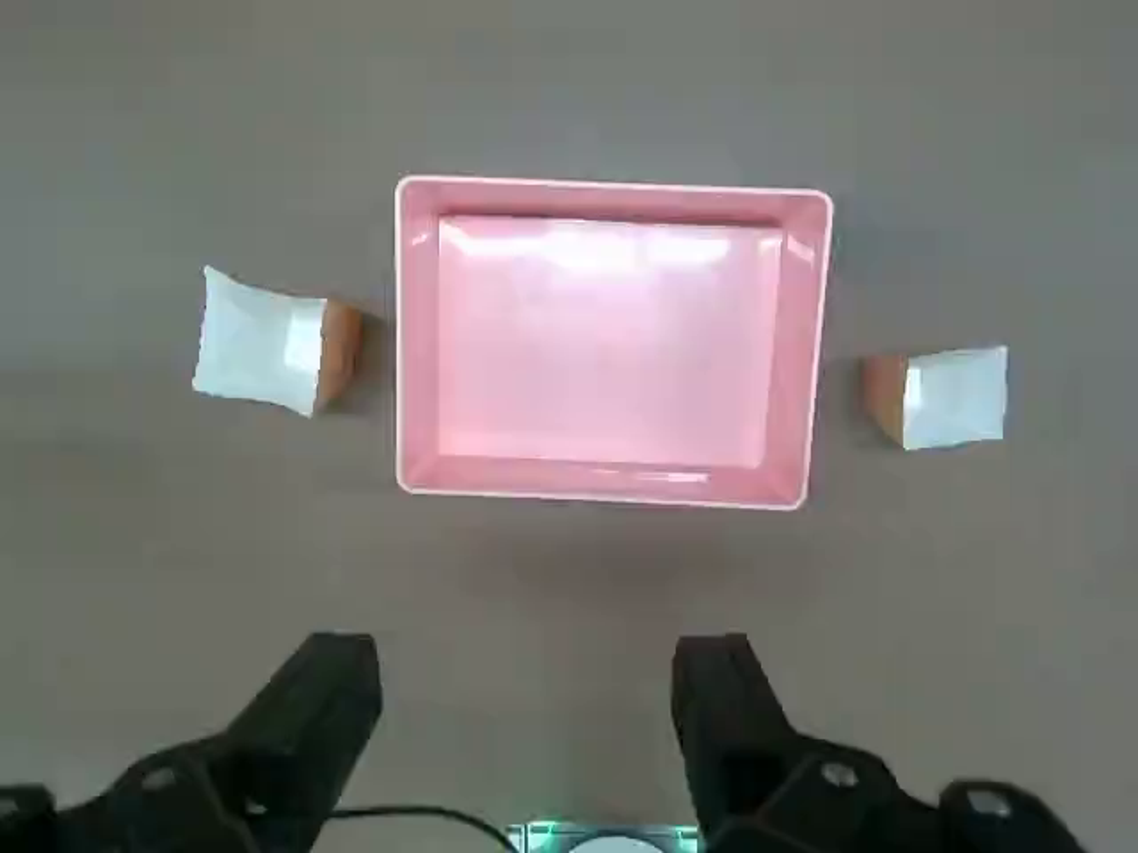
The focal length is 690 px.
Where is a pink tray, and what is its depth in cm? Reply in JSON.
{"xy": [610, 338], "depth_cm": 61.6}
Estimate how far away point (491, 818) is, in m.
0.71
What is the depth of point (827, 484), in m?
0.63
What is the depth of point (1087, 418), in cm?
61.6
